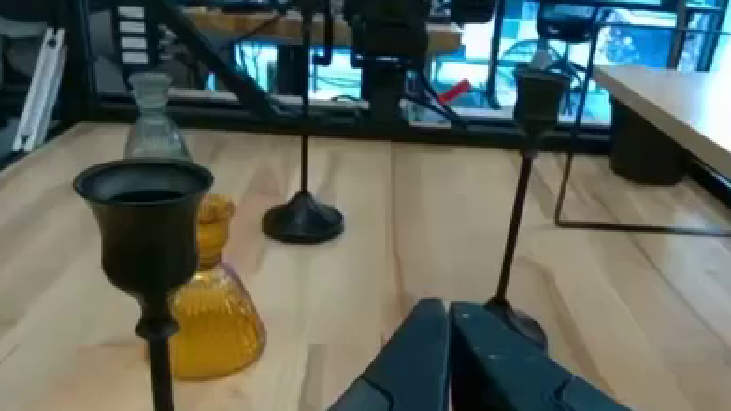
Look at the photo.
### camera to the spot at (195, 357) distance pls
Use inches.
Roughly 13.2 inches from the viewpoint.

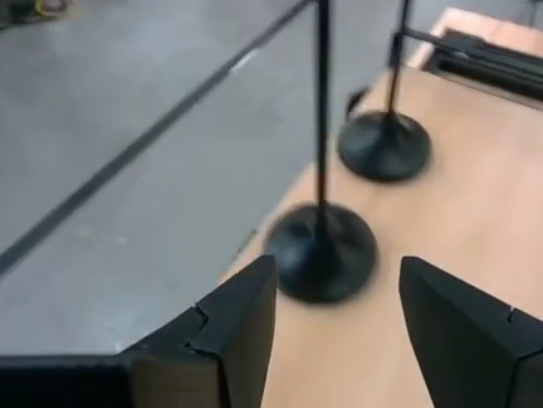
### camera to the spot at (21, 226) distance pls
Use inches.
Roughly 60.1 inches from the viewpoint.

